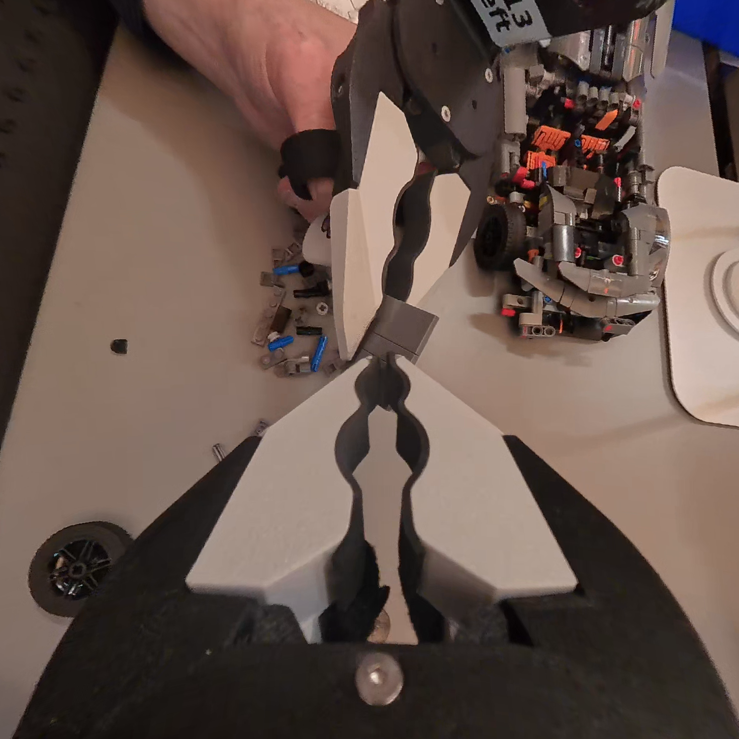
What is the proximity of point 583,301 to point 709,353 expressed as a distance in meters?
0.14

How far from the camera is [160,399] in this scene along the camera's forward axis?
0.24 m

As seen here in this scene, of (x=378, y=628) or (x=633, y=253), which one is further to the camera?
(x=633, y=253)

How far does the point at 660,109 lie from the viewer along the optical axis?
38.0cm

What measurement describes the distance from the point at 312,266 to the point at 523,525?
0.23m

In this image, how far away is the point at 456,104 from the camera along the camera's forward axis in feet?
0.61

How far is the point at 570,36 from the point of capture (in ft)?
0.89

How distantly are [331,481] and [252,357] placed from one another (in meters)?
0.18

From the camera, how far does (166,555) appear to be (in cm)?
6.7

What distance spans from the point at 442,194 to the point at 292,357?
5.02 inches

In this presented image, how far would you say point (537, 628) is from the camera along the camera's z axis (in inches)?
2.16

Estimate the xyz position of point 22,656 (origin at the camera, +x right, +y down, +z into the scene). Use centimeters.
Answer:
(-16.7, 13.9, 19.1)

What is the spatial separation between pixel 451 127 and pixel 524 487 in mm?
168

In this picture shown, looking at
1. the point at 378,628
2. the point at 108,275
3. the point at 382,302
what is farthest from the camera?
the point at 108,275

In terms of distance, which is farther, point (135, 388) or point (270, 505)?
point (135, 388)

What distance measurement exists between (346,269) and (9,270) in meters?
0.19

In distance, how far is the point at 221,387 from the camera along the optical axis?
24.3 cm

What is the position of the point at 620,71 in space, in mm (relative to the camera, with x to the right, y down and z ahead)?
(165, -193, 275)

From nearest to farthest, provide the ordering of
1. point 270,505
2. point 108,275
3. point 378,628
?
1. point 270,505
2. point 378,628
3. point 108,275

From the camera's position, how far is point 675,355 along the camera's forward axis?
30.5 cm

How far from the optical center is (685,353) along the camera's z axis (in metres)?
0.31

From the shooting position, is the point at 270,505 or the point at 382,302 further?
the point at 382,302

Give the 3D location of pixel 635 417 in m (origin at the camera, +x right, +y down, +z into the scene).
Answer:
(0.195, 0.036, 0.288)
